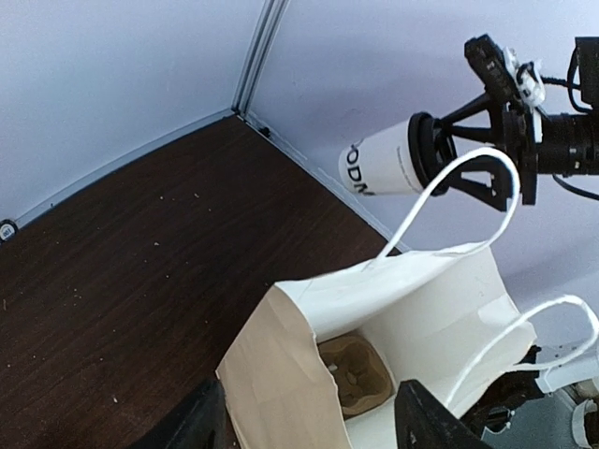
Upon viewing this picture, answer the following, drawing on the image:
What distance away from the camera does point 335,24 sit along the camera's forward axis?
482mm

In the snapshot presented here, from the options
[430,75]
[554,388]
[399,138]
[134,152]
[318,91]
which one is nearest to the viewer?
[399,138]

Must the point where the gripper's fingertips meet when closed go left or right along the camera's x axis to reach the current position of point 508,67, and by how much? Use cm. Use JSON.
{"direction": "right", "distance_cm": 14.8}

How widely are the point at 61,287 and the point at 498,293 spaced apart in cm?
50.0

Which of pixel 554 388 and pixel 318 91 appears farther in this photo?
pixel 318 91

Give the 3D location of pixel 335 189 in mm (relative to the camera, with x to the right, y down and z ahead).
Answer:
(60, -96, 676)

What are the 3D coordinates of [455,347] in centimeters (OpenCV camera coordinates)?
(13.7, 10.6, 25.8)

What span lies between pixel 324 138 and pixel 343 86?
0.415 ft

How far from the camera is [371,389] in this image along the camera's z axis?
380mm

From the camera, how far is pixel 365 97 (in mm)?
537

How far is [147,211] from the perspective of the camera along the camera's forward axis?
44.3 centimetres

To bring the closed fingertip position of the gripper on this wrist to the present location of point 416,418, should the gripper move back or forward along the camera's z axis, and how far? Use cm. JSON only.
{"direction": "back", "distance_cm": 2.0}

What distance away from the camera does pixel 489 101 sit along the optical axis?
0.26 meters

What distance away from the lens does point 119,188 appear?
17.47 inches

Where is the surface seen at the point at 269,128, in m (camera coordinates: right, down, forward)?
(-0.090, -0.244, 0.701)

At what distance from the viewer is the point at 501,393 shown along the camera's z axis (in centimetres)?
39.7

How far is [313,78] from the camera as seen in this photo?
569mm

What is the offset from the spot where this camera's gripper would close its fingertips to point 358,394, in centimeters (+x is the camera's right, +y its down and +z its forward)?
(6.8, 16.3, 29.0)

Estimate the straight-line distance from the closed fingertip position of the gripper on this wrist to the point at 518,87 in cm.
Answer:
24.6

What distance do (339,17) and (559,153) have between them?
441 millimetres

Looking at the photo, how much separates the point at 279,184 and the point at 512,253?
0.47m

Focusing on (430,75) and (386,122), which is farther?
(386,122)

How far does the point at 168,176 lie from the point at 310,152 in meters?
0.32

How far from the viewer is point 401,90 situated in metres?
0.49

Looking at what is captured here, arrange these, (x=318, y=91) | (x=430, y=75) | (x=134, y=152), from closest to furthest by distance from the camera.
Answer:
(x=430, y=75), (x=134, y=152), (x=318, y=91)

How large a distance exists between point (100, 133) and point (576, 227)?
831mm

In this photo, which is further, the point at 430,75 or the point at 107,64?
the point at 430,75
